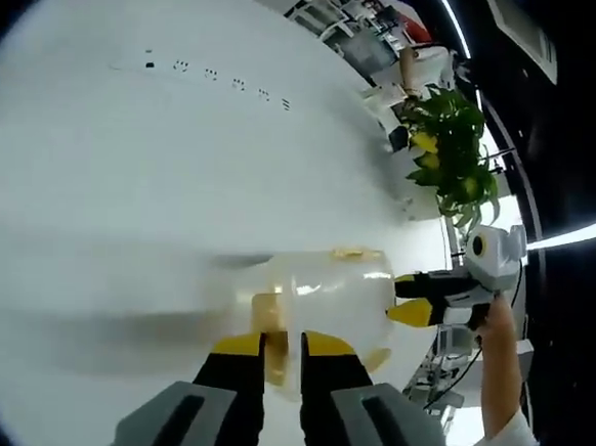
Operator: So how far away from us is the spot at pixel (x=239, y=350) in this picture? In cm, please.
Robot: Approximately 8.2 cm
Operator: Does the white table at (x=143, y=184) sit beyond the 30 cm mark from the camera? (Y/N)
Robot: N
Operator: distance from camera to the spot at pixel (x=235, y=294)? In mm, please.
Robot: Approximately 176 mm
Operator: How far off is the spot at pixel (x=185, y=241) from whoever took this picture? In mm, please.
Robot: Approximately 158 mm
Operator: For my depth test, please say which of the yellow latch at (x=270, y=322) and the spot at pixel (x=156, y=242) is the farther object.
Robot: The spot at pixel (x=156, y=242)
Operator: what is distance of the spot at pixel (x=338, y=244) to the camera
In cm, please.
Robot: Approximately 29.9 cm
